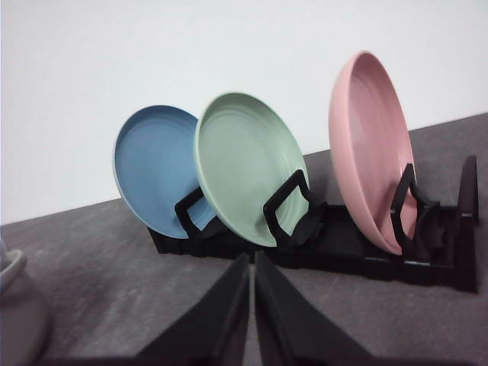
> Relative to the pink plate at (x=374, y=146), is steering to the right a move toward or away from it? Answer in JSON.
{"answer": "toward"}
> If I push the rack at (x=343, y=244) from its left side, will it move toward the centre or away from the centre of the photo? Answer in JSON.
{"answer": "away from the centre"}
